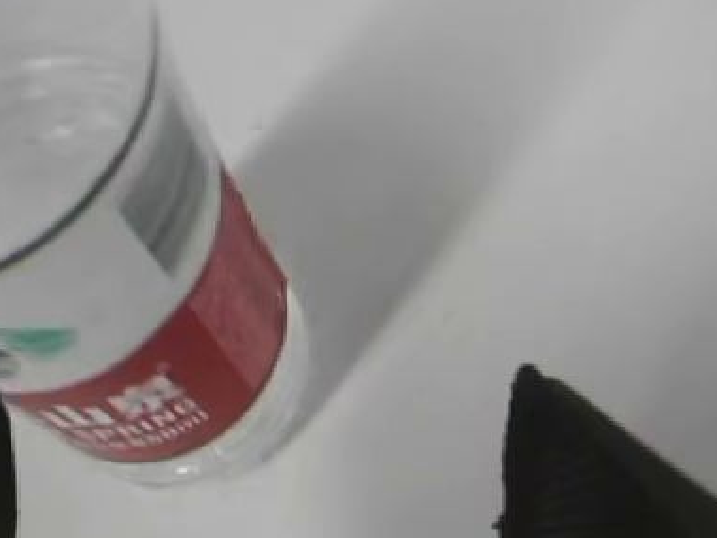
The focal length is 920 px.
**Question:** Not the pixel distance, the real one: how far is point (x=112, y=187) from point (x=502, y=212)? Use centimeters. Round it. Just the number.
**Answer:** 14

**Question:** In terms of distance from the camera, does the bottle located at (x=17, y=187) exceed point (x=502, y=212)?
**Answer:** No

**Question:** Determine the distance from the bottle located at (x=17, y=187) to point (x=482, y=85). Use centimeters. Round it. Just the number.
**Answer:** 17

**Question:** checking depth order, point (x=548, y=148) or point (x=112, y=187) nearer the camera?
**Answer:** point (x=112, y=187)

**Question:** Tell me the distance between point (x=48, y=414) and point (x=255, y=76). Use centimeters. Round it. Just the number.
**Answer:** 14

